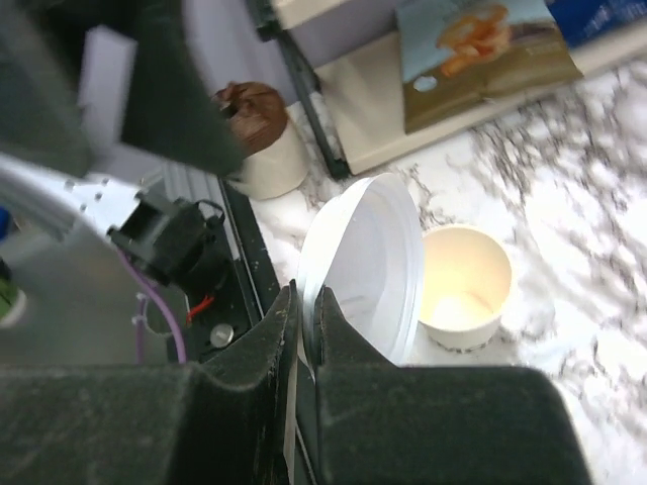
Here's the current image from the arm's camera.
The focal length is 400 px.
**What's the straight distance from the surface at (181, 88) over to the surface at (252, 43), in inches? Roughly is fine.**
roughly 18 inches

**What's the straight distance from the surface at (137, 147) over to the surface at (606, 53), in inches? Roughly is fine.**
roughly 20 inches

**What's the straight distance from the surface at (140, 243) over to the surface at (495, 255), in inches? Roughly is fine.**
roughly 13 inches

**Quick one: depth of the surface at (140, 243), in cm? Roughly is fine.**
roughly 39 centimetres

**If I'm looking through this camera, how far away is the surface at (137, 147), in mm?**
roughly 203 millimetres

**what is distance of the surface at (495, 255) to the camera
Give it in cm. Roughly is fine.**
roughly 30 centimetres

